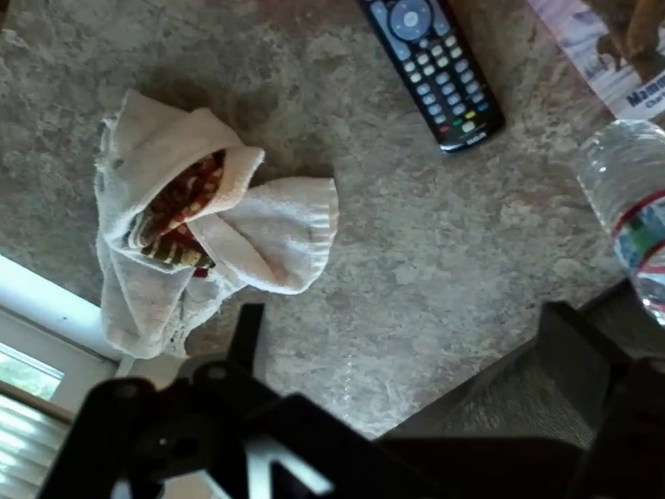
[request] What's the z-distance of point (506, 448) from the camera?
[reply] About 3.7 inches
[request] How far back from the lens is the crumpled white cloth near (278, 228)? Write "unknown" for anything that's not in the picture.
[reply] About 16.7 inches
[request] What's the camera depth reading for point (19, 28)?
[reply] About 14.4 inches
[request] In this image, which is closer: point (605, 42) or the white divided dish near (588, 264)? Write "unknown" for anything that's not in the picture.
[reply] unknown
